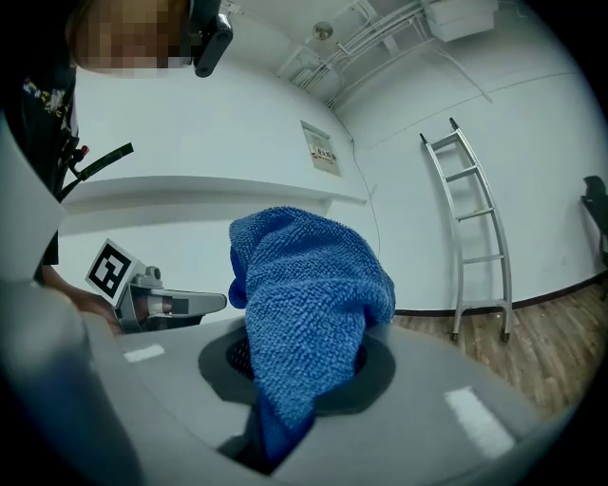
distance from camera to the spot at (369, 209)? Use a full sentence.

Looking through the camera, the spot at (369, 209) is about 1.603 m away.

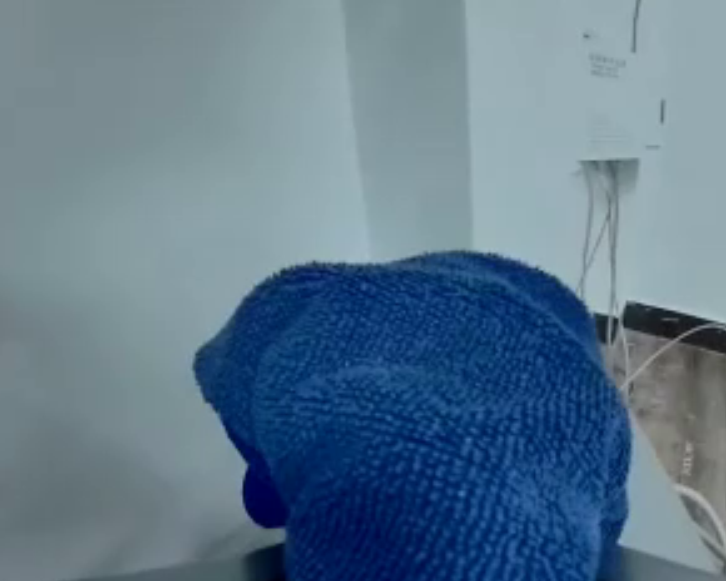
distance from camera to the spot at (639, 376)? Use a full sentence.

Looking through the camera, the spot at (639, 376) is about 0.693 m away.

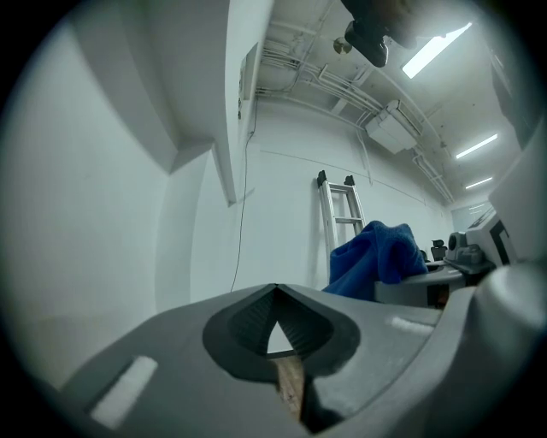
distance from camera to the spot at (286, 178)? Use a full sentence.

Looking through the camera, the spot at (286, 178) is about 1.253 m away.

